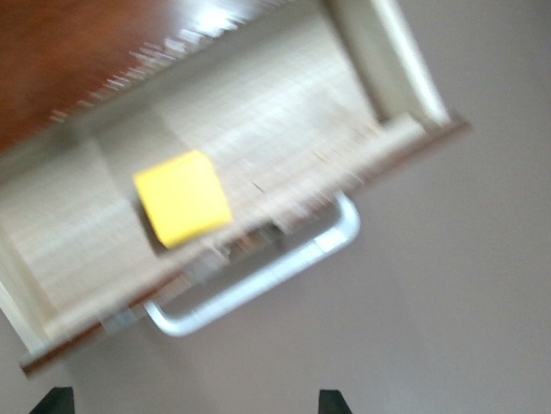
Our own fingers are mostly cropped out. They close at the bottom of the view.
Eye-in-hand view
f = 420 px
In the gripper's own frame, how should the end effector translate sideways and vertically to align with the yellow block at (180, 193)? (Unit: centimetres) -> 2 centimetres to the left, 8 centimetres up
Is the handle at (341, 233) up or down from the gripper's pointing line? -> up
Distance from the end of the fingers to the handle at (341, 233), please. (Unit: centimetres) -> 18 centimetres
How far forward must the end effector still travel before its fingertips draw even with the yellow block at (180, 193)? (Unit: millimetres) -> 115 millimetres
